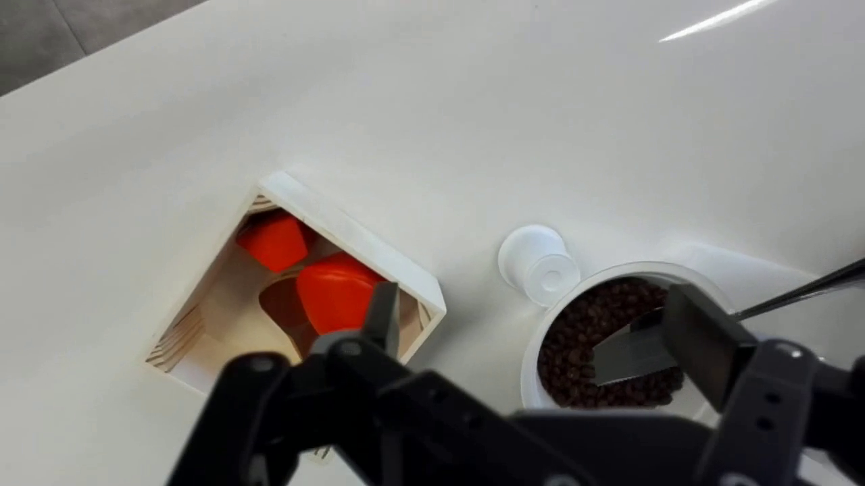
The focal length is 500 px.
How wide do my fingers need to spread to hold the small white cup at pixel x=537, y=263? Measure in inches.
1.9
